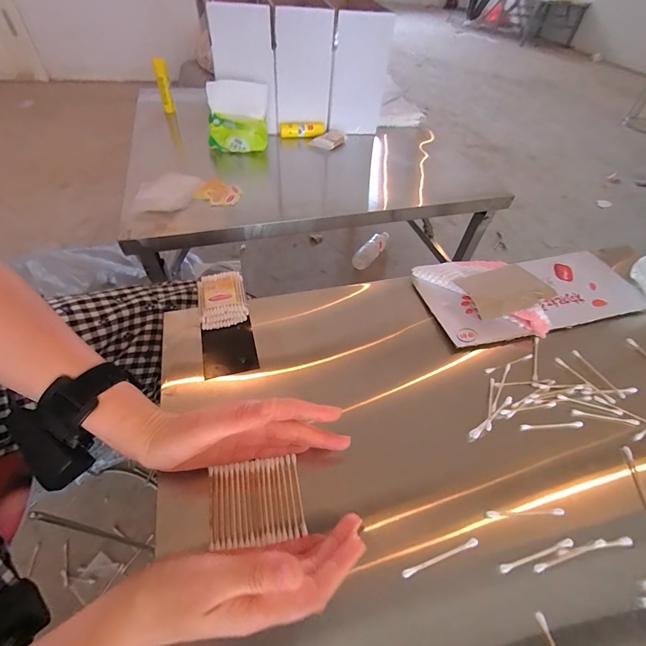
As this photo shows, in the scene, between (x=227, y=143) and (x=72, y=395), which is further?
(x=227, y=143)

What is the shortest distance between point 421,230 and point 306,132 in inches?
17.41

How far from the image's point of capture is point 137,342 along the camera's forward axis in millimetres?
412

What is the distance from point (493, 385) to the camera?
37.9 centimetres

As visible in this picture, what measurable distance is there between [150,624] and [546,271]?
25.18 inches

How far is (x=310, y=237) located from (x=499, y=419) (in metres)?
1.141

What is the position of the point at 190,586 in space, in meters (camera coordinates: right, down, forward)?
(-0.075, 0.149, 0.185)

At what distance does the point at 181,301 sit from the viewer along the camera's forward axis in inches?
18.12

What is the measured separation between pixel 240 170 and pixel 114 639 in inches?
32.35

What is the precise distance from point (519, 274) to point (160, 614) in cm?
51.7

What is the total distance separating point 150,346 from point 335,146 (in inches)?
26.46

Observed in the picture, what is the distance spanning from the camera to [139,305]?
1.383 ft

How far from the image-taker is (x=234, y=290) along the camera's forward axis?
435 mm

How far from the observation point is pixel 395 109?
0.969 meters

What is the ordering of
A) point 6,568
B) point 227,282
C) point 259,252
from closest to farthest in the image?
point 6,568 < point 227,282 < point 259,252

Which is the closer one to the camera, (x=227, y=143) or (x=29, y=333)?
(x=29, y=333)

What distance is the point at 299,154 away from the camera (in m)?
0.890

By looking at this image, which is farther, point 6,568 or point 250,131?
point 250,131

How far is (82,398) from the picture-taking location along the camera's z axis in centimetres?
24.6

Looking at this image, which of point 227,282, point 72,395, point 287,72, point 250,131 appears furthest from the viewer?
point 287,72

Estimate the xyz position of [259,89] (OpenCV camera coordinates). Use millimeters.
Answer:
(-139, -509, 713)

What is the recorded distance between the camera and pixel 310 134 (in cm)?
84.9

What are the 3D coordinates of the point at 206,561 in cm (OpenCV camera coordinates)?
(-6.9, 14.1, 19.4)
